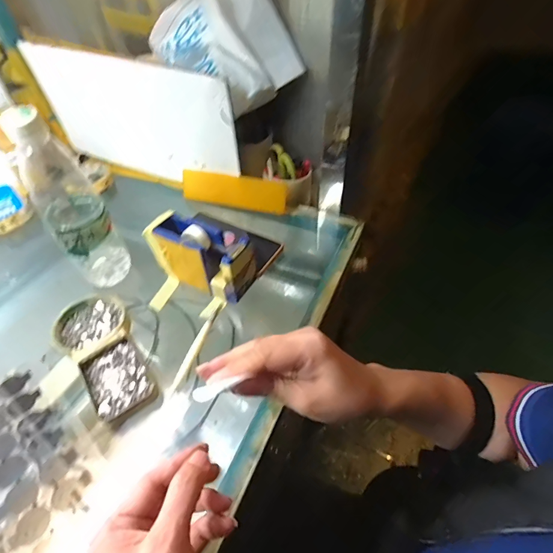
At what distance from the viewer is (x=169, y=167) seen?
624 mm

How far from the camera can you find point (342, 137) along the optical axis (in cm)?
46.8

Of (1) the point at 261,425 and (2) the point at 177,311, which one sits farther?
(2) the point at 177,311

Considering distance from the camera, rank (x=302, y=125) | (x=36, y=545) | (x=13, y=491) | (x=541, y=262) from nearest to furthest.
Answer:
(x=36, y=545), (x=13, y=491), (x=302, y=125), (x=541, y=262)

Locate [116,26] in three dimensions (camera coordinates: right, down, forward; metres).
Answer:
(-0.316, -0.492, 0.674)

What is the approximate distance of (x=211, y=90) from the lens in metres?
0.48

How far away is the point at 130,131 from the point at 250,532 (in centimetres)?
69.1

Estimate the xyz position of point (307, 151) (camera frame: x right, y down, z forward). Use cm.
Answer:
(5.5, -22.2, 60.8)

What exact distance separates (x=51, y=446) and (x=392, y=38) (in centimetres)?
60.5

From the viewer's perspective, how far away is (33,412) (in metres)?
0.36

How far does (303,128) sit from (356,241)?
0.746ft

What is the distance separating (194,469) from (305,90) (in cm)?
52.9

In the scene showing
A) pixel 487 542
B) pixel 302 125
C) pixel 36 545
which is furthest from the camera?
pixel 302 125

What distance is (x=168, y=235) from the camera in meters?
0.41

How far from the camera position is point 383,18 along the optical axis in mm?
428

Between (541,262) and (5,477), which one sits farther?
(541,262)

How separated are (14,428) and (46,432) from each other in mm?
37

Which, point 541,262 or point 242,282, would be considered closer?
point 242,282

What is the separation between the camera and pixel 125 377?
364mm

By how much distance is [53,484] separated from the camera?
12.10 inches

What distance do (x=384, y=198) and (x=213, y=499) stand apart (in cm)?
94.9

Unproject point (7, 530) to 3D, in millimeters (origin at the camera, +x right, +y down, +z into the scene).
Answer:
(-225, 213, 286)

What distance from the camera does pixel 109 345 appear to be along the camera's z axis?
387mm
